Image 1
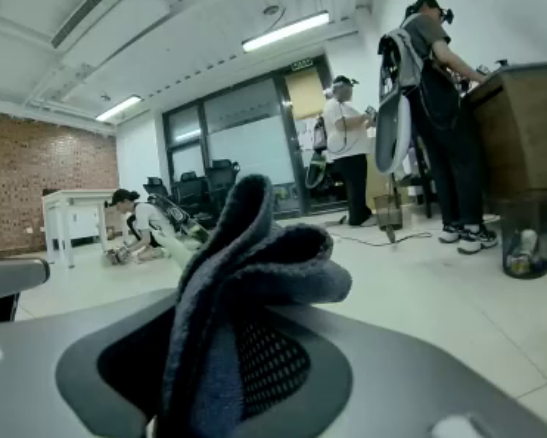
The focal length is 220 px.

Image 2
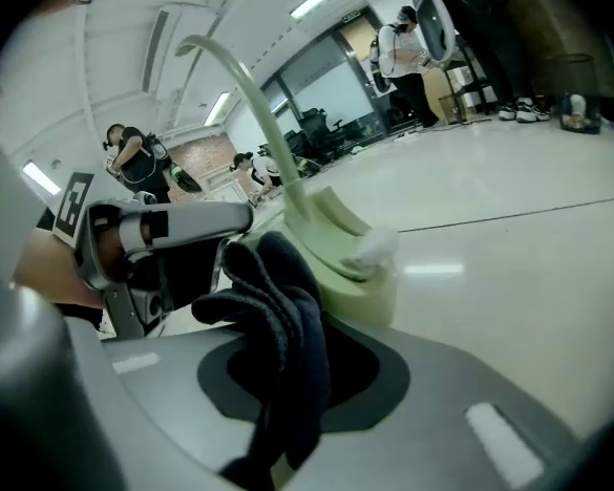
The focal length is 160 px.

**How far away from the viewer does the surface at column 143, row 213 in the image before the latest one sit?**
approx. 1.77 m

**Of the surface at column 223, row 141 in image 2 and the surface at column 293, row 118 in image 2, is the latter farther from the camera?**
no

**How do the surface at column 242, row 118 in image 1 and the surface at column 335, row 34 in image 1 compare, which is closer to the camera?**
the surface at column 335, row 34 in image 1

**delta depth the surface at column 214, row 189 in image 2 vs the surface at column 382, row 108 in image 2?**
approx. 1.19 m

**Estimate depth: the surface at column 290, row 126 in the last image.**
approx. 3.29 m

